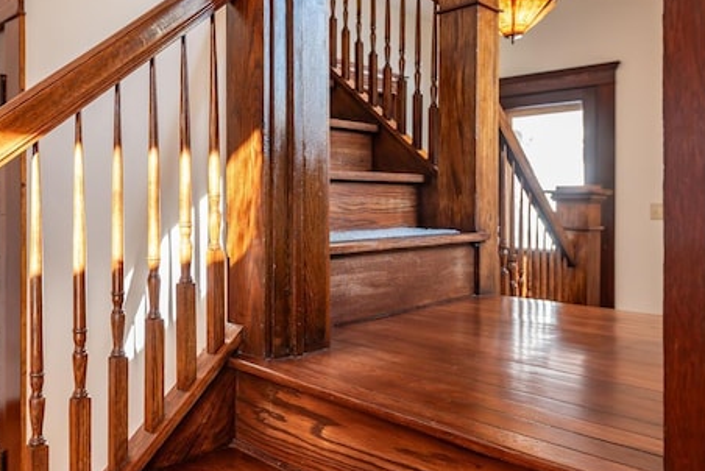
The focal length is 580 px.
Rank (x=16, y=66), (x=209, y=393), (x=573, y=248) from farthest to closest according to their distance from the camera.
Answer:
1. (x=573, y=248)
2. (x=16, y=66)
3. (x=209, y=393)

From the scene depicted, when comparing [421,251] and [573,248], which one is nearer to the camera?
[421,251]

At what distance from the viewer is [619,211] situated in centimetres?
441

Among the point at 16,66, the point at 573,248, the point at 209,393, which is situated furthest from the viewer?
the point at 573,248

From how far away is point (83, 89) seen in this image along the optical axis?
3.61 feet

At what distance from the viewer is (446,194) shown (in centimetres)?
226

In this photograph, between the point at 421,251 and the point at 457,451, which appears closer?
the point at 457,451

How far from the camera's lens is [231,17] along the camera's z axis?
54.5 inches

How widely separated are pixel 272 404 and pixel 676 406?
2.62 feet

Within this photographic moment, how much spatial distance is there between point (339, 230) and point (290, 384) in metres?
0.94

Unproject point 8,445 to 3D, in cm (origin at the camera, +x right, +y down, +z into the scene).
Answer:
(-141, 86, 236)

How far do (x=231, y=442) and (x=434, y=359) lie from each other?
51 cm

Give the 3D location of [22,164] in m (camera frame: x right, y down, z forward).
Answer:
(-1.32, -0.28, 2.27)

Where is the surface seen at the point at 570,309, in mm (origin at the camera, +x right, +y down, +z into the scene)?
(735, 250, 2025)

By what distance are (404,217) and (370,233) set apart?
34 cm

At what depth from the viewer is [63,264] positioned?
2.19m

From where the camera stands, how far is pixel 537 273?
292 centimetres

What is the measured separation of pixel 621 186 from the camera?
4.41 meters

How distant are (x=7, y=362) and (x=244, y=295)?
157 centimetres

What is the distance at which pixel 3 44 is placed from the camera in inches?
95.8

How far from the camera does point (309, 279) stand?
1.41m

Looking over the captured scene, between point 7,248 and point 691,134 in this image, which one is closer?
point 691,134

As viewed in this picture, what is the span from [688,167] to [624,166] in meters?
4.00
